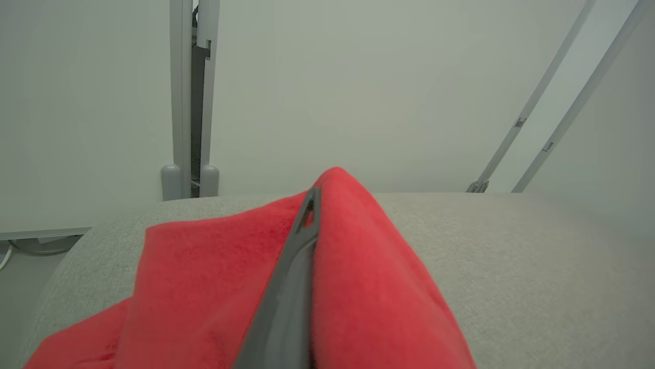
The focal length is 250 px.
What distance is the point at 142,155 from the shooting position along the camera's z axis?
50.7 cm

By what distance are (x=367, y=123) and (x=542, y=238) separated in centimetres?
44.8

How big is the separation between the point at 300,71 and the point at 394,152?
1.291 feet

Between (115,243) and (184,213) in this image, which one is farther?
(184,213)

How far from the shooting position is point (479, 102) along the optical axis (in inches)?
31.13

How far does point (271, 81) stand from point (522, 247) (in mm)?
533

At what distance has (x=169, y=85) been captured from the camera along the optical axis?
0.457 metres

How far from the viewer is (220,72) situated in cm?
47.7

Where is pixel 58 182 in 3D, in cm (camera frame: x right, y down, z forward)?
(-52.2, -0.1, 46.9)

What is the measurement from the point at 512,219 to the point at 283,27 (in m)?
0.550

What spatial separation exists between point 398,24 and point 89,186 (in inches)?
29.17

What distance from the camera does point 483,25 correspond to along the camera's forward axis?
62.1 centimetres

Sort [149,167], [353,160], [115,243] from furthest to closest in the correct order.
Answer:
1. [353,160]
2. [149,167]
3. [115,243]

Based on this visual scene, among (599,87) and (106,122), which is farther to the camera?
(599,87)

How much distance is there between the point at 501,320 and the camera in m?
0.235

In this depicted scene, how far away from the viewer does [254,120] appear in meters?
0.557

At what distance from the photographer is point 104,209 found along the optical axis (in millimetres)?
534

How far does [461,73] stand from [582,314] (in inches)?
24.92

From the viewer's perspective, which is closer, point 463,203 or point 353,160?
point 463,203

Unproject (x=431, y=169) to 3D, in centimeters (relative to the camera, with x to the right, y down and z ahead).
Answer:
(38.8, -4.9, 91.0)

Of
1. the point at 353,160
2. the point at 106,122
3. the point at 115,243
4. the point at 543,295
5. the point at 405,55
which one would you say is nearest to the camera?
the point at 115,243

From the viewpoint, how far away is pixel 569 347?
225 mm

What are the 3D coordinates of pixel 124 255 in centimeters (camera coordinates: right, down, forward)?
(-18.0, 6.5, 21.9)
